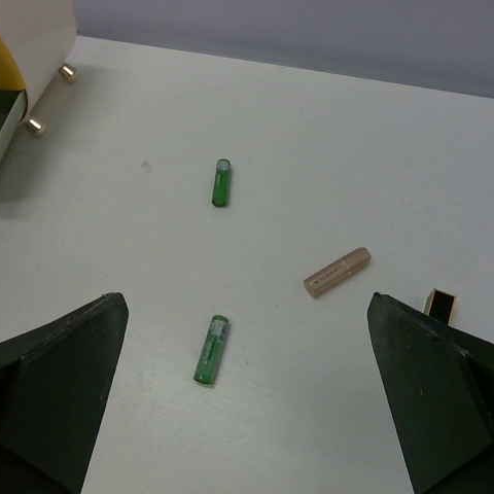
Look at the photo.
Q: To make space for a caption beside the green lip-balm tube at pixel x=214, y=342, away from the beige tube at pixel x=356, y=259, should the image be padded on the left or right edge?
A: left
Q: Sweeping your gaze up the frame from its lower edge, which would you notice first, the beige tube at pixel x=356, y=259 or the green lip-balm tube at pixel x=214, y=342?
A: the green lip-balm tube
Q: Which way should the gripper move sideways to bump into the beige tube at pixel x=356, y=259, left or right, from the camera's view?
A: right
